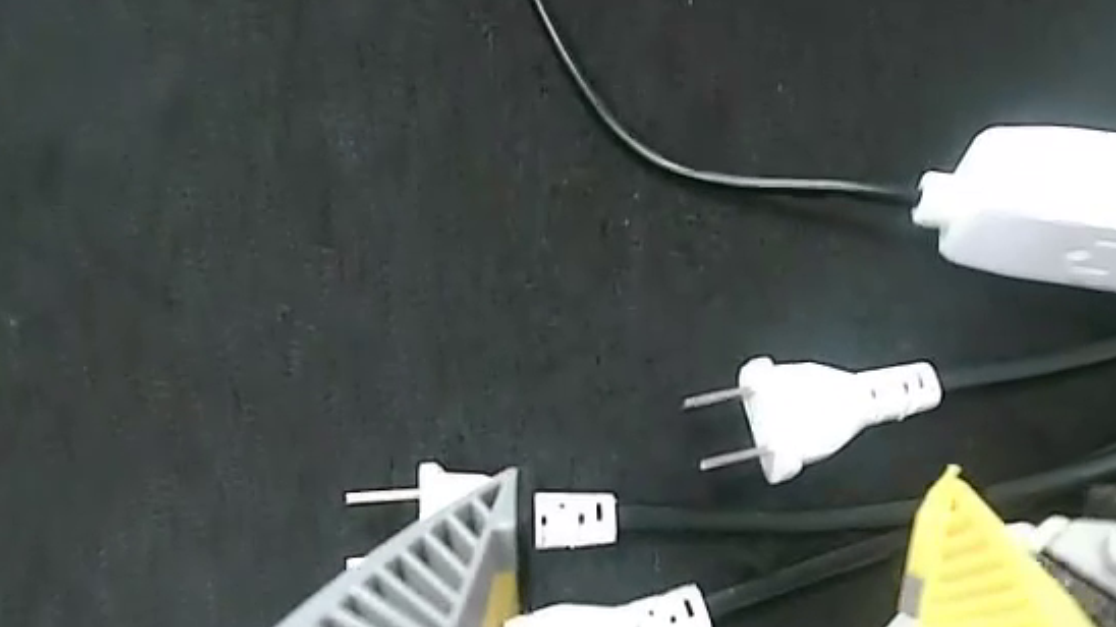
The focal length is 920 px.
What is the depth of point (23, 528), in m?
0.186
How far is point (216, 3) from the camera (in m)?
0.219
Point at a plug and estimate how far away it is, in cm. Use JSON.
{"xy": [807, 408], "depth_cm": 17.9}
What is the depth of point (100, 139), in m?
0.210
